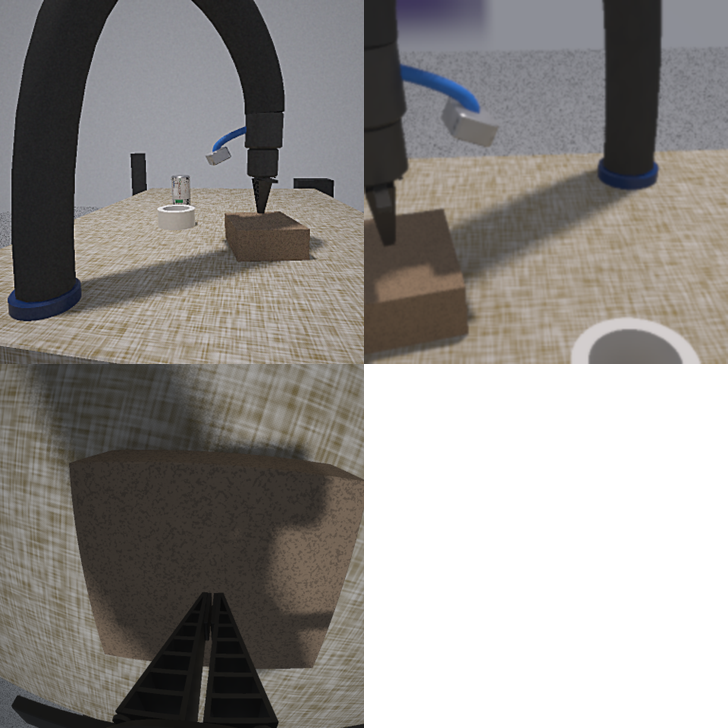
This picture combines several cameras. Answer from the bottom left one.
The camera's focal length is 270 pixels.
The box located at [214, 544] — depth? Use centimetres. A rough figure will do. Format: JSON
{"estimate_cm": 13}
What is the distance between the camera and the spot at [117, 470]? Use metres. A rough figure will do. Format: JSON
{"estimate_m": 0.12}
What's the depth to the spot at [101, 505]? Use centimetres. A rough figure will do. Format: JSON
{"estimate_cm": 13}
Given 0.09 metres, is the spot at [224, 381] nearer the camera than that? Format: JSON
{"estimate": false}
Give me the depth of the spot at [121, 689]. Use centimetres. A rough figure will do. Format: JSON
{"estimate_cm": 30}
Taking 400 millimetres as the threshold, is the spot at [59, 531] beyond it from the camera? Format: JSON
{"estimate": false}
